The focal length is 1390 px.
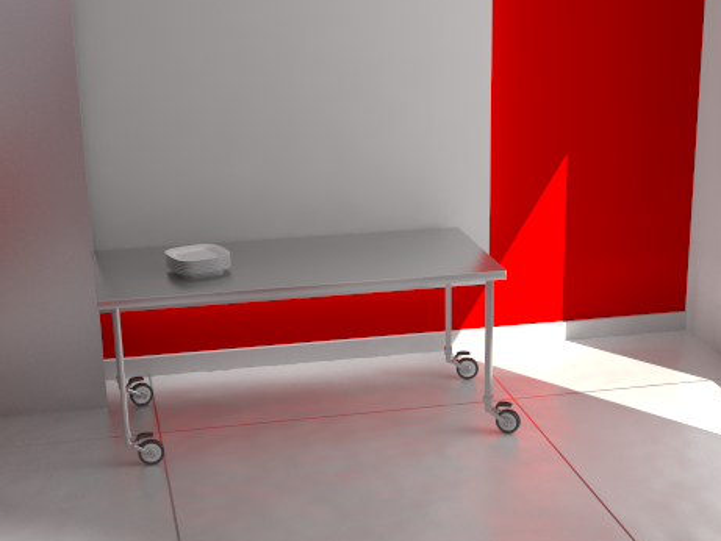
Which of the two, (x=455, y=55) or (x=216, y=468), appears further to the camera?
(x=455, y=55)

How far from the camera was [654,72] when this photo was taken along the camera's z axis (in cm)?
640

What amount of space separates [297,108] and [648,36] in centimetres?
170

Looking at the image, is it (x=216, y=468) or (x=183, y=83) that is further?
(x=183, y=83)

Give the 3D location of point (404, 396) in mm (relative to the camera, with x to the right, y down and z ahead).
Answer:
(190, 545, 5972)

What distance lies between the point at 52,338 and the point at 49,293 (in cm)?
19

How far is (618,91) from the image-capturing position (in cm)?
639

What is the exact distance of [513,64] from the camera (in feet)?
20.5

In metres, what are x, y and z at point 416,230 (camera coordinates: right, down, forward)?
(0.24, -0.17, 5.98)

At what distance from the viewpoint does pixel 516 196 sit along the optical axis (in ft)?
21.1

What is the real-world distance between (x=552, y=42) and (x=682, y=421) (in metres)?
1.81

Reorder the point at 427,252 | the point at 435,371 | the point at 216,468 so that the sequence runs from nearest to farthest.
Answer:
the point at 216,468, the point at 427,252, the point at 435,371

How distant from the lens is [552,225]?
650 cm

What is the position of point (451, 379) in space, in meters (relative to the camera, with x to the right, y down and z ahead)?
(0.41, 0.49, 6.17)

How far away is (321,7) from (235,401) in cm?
168

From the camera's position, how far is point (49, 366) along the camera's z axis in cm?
582

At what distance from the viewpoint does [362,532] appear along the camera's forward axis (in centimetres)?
473

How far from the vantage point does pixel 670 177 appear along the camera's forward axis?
258 inches

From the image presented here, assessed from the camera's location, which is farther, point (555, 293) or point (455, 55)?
point (555, 293)

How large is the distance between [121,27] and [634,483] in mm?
2666

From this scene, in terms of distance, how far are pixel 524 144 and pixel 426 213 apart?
2.15ft

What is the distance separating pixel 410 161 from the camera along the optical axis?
5.97 metres

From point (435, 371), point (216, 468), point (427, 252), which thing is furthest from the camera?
point (435, 371)
